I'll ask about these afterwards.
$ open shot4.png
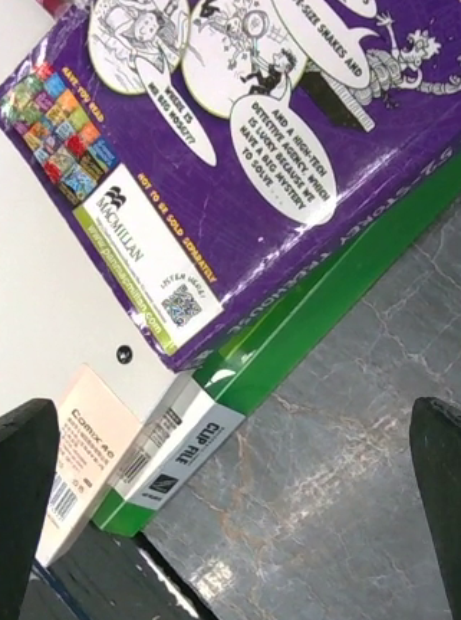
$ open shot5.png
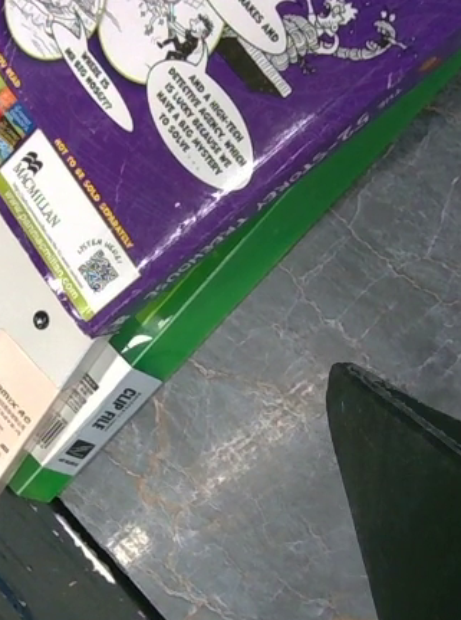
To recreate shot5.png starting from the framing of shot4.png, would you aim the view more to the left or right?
right
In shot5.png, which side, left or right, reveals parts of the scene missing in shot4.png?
right
